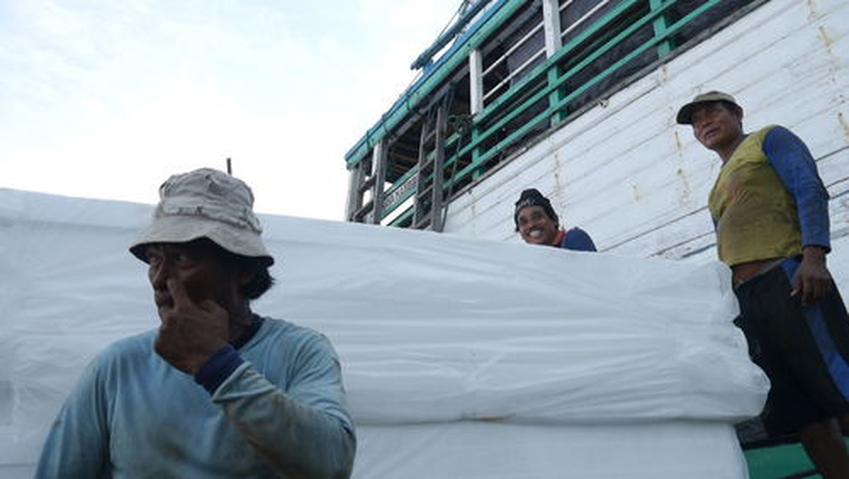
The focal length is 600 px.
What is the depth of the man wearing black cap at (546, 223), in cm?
274.0
